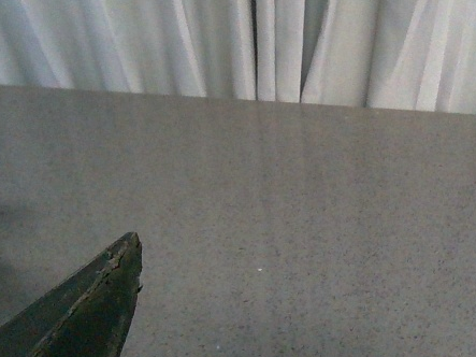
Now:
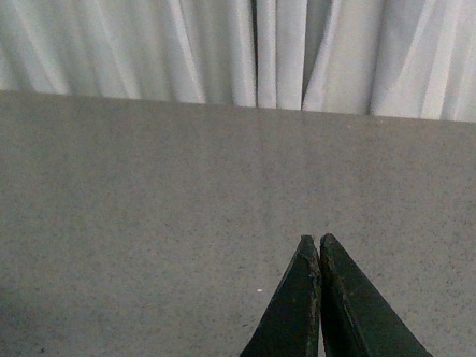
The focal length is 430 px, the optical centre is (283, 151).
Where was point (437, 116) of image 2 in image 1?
[432, 108]
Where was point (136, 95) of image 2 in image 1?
[140, 89]
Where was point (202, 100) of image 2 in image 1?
[204, 94]
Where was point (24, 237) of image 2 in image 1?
[33, 221]
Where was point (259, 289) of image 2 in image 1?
[259, 269]
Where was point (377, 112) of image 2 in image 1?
[373, 104]
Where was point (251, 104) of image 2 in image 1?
[251, 98]
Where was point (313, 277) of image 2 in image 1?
on the gripper
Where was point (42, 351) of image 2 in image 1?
hidden
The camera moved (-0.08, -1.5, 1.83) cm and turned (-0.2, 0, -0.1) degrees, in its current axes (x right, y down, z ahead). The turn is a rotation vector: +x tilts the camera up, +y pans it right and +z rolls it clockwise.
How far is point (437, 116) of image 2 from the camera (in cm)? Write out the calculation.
Same point in image 1: (432, 108)
Lens distortion: small
With the camera's turn undone = (432, 108) rotated by (0.2, 0, 0.1) degrees = (432, 107)
Shift in y = 107 - 116 = -9 px, too small to triangulate
Depth by eye ~ 62.3 cm
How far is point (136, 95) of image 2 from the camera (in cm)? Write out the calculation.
Same point in image 1: (140, 89)
Lens distortion: small
With the camera's turn undone = (140, 89) rotated by (0.2, 0, 0.1) degrees = (140, 87)
Shift in y = 87 - 95 = -8 px, too small to triangulate
Depth by eye ~ 74.7 cm
